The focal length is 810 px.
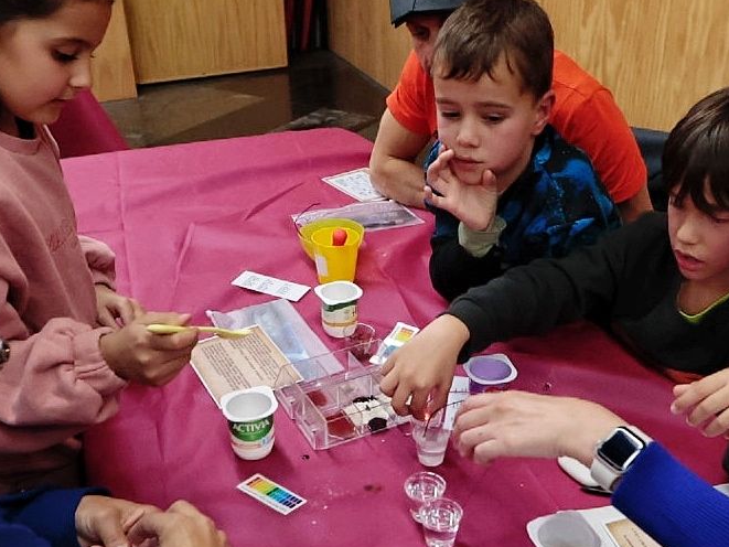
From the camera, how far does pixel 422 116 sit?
7.61ft

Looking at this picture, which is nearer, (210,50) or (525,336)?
(525,336)

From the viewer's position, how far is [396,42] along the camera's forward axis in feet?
18.3

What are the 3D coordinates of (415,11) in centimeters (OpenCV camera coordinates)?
(15, -70, 227)

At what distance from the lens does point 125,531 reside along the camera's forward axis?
1.05 meters

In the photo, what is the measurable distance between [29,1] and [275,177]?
3.42 ft

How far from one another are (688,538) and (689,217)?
713 millimetres

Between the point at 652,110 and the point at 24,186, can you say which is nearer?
the point at 24,186

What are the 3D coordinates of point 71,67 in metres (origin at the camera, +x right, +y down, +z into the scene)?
(-0.50, -0.35, 1.49)

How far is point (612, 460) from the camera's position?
0.91 meters

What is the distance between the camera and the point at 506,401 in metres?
1.04

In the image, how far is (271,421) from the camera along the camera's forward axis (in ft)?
4.07

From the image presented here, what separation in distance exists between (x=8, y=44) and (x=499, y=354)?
0.99m

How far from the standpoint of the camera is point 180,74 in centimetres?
635

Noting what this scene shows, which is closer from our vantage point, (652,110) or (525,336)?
(525,336)

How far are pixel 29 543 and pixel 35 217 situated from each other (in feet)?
2.25

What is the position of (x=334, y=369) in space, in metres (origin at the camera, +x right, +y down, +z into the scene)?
(-0.05, 0.18, 1.45)

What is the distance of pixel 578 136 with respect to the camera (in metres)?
2.01

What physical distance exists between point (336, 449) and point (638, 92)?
2.39 m

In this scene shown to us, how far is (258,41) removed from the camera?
6433 millimetres

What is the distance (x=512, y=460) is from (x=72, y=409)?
66cm

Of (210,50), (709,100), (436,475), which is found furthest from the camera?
(210,50)

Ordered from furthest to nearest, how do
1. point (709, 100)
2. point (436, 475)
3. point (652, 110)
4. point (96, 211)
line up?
1. point (652, 110)
2. point (96, 211)
3. point (709, 100)
4. point (436, 475)
